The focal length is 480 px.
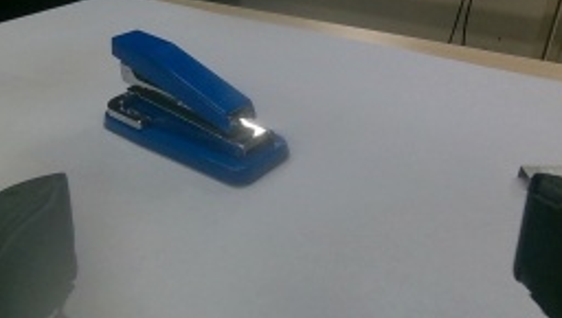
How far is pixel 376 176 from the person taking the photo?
0.276 metres

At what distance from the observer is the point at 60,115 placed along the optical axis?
0.345 m

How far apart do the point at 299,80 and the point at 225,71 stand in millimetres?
67

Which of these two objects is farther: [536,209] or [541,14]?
[541,14]

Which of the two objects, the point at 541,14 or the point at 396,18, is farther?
the point at 396,18

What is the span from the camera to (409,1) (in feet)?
4.910

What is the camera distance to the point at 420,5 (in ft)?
4.883

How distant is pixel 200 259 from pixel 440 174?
14.6cm

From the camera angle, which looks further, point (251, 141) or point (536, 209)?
point (251, 141)

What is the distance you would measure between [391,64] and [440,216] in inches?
8.14

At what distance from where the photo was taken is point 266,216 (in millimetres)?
246

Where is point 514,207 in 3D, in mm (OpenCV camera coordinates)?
(120, 25, 253)

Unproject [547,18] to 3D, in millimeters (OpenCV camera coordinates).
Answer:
(736, -389, 1365)

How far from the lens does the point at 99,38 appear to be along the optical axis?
0.498 m

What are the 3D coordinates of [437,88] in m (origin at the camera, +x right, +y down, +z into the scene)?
(0.121, -0.054, 0.378)

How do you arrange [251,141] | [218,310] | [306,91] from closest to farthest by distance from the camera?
[218,310]
[251,141]
[306,91]

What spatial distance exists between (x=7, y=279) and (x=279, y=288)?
0.149m

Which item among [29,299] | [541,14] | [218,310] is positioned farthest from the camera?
[541,14]

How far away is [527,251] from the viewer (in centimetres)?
8.9

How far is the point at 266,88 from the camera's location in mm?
383

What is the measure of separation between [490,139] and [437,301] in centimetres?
15.1

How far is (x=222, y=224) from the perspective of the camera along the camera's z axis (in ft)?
0.785

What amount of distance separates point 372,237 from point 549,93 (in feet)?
0.739
